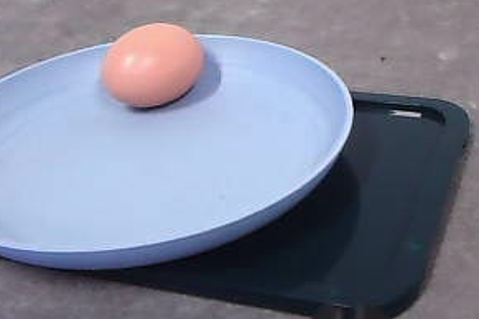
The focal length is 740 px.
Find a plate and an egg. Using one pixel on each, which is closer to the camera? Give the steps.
Plate: at (68, 184), depth: about 35.2 cm
Egg: at (155, 66), depth: about 39.2 cm
Compare the depths: 35.2 < 39.2
Closer to the camera: plate
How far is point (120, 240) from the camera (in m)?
0.32
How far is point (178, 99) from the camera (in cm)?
41.7
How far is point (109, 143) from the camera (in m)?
0.38
